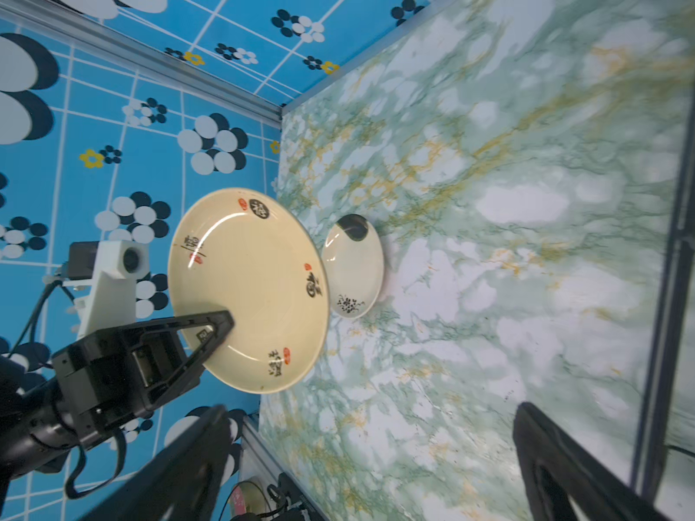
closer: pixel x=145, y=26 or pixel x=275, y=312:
Pixel x=275, y=312
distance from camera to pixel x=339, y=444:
45.0 centimetres
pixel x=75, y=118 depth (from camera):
51.9 centimetres
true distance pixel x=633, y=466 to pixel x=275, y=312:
29.1 centimetres
